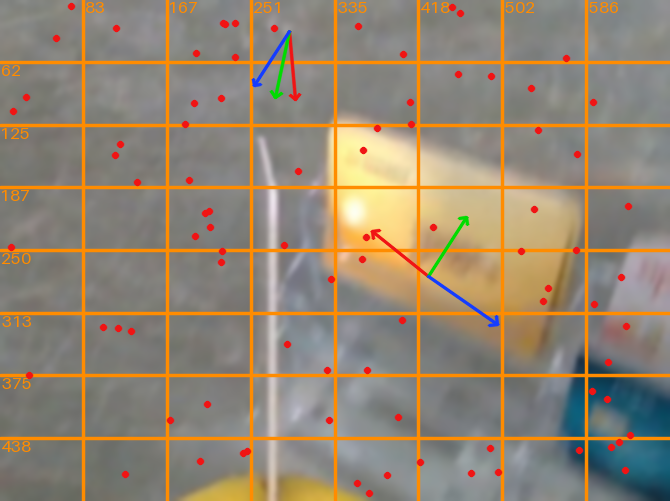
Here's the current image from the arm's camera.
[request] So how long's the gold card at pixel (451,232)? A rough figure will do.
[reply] 3 inches
